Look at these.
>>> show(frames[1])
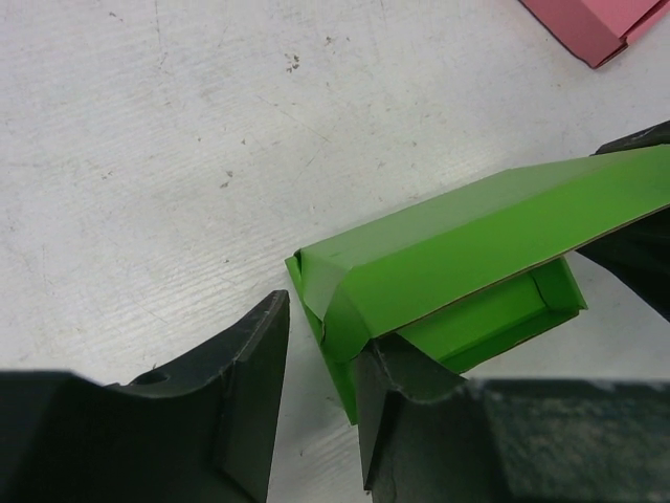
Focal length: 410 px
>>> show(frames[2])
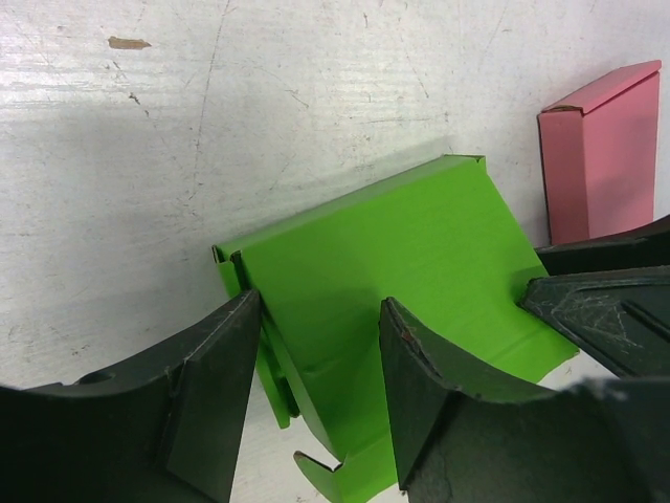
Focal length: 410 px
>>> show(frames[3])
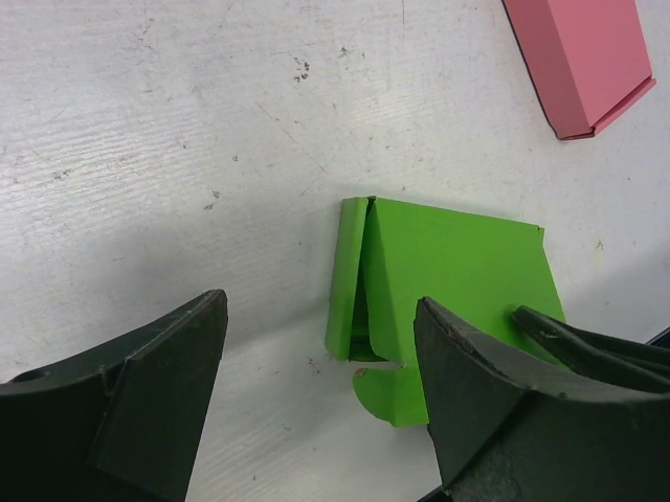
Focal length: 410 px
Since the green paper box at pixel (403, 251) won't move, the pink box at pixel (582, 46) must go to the left in the image to meet it.
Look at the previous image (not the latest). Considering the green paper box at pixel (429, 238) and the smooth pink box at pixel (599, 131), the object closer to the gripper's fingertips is the green paper box.
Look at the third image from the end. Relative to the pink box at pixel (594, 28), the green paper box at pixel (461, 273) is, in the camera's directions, 4.8 inches to the left, 5.5 inches down and 5.2 inches back.
